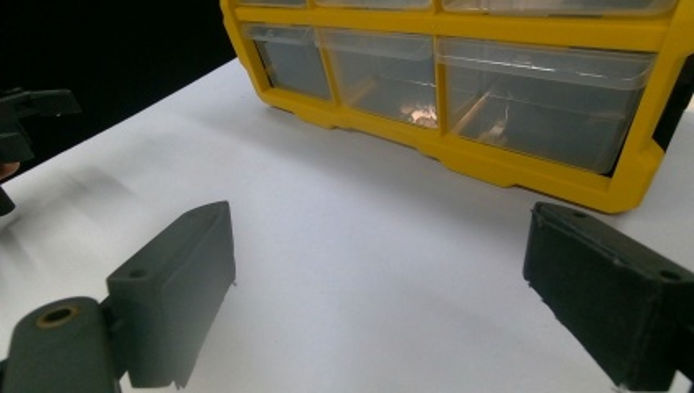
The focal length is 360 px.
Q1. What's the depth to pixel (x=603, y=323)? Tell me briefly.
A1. Approximately 73mm.

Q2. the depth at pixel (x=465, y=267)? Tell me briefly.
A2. About 227mm from the camera.

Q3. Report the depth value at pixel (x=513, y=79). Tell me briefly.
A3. The depth is 228mm.

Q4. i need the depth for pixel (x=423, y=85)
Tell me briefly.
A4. It's 282mm away.

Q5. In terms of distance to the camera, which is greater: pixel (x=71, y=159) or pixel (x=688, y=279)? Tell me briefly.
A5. I'd go with pixel (x=71, y=159).

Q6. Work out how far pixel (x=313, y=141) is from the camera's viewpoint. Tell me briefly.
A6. Roughly 375mm from the viewpoint.

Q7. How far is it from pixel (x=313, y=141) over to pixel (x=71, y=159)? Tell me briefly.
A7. approx 343mm

